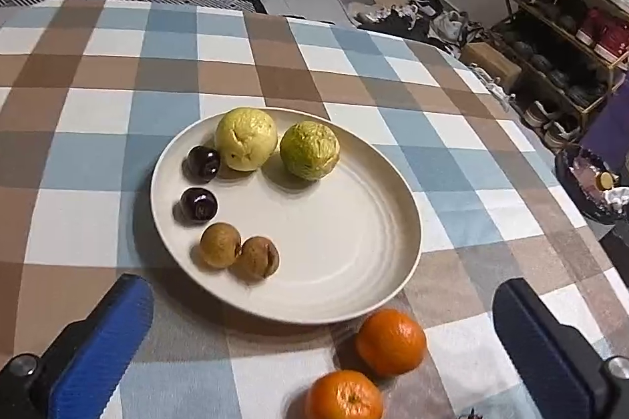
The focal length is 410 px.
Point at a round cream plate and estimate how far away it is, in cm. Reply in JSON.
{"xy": [372, 268], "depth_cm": 29.2}
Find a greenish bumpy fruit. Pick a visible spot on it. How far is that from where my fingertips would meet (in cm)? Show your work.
Where the fingertips would meet: at (321, 267), depth ≈ 13.1 cm
Greenish bumpy fruit: at (309, 151), depth ≈ 30.8 cm
Forward = object depth - fingertip depth = 30.8 - 13.1 = 17.7 cm
Right of the fingertips ≈ -0.9 cm
Down from the fingertips ≈ -4.1 cm
Total distance = √(forward² + right² + down²) = √(17.7² + (-0.9)² + (-4.1)²) = 18.2 cm
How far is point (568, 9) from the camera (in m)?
1.482
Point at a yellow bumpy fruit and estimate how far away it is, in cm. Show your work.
Position in the image: (246, 138)
Edges: (244, 173), (248, 107)
Apparent span = √((248 - 244)² + (173 - 107)²) = 66 px
True span ≈ 5.0 cm
Distance = focal length · true span / apparent span = 410 · 5.0 / 66 = 31.1 cm
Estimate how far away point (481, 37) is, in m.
1.979
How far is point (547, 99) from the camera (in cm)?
164.1
